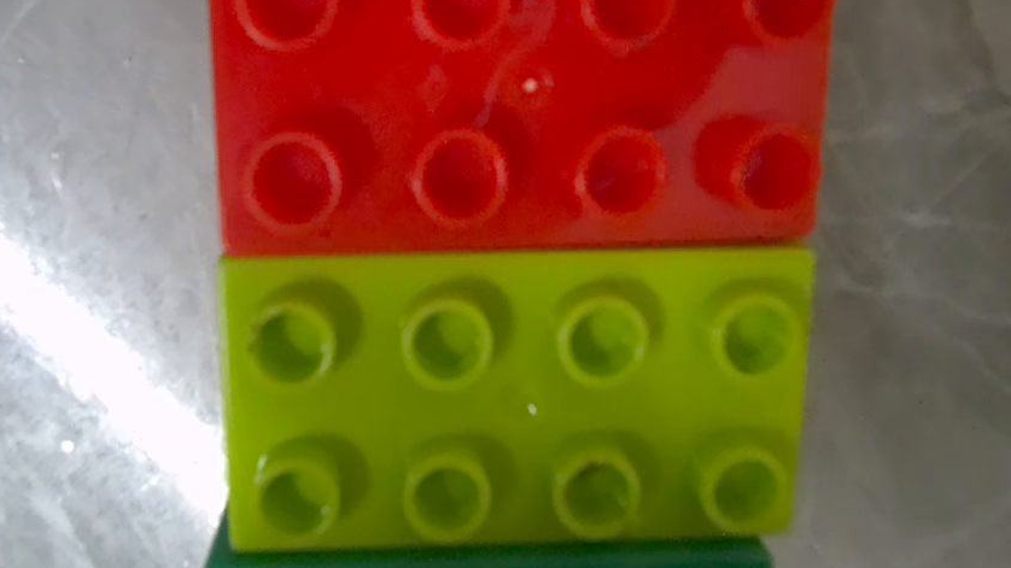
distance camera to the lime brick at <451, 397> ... 8.7 centimeters.
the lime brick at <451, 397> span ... 6.3 centimeters.
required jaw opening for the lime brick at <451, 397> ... 3.0 centimeters.
